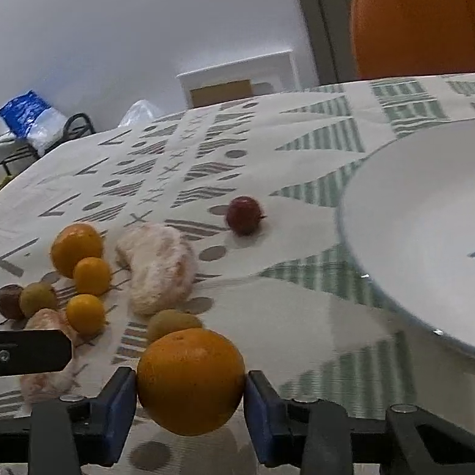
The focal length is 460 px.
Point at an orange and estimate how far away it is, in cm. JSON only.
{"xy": [191, 374], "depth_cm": 13.2}
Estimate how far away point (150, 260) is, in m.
0.281
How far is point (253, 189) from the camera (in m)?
0.332
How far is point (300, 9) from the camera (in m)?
1.450
